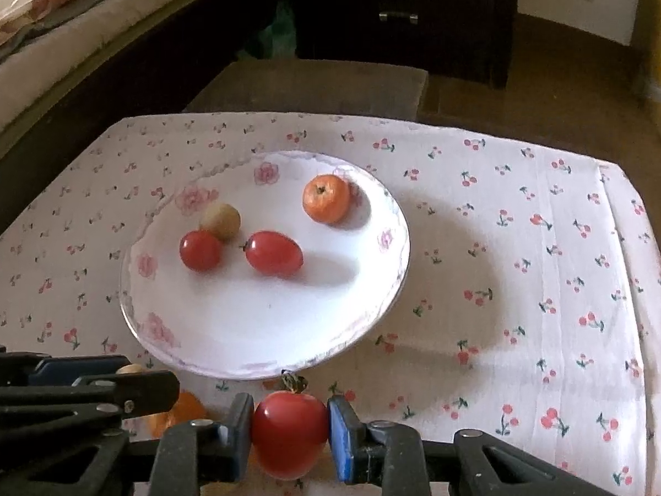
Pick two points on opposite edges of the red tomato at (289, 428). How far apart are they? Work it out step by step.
Actual span ~ 3.0 cm
Endpoints: (281, 479), (296, 393)
Apparent span = sqrt((296 - 281)**2 + (479 - 393)**2) = 87 px
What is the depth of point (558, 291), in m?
0.23
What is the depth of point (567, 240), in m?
0.25
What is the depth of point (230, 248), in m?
0.29
